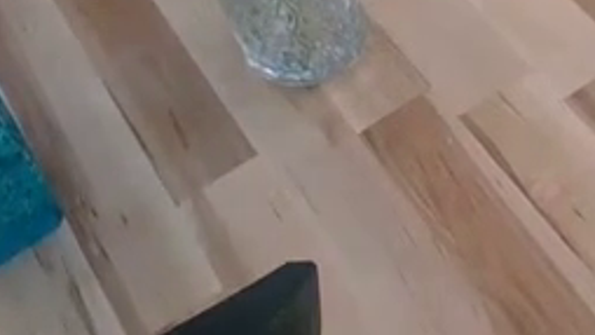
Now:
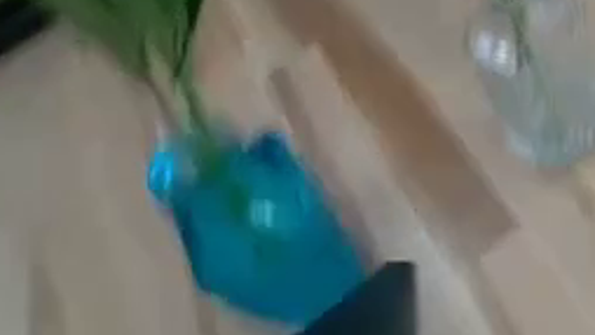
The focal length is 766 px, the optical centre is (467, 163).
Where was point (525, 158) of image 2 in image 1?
[263, 75]
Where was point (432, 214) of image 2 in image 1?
[150, 135]
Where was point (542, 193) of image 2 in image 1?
[282, 116]
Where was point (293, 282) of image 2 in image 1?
out of view
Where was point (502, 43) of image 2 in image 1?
out of view
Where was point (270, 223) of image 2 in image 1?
out of view
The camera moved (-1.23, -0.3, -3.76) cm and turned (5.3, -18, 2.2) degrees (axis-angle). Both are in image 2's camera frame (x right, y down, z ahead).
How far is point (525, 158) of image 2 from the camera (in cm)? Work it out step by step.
Match in image 1: (263, 75)
Lens distortion: small
Without the rotation = (263, 75) rotated by (-5.3, 18, -2.2) degrees = (507, 152)
Shift in x = 507 - 525 = -18 px
Pixels from centre = 507 - 467 = 40 px
Depth = (focal length * move right - pixels from centre * move ahead) / shift = (766 * (-1.23) - 40 * (-3.76)) / (-18) = (-942.18 - (-150.4)) / (-18) = -791.78 / (-18) = 44.0 cm
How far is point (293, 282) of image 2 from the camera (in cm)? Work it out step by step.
Match in image 1: out of view, so can't triangulate
Depth ~ 37.1 cm
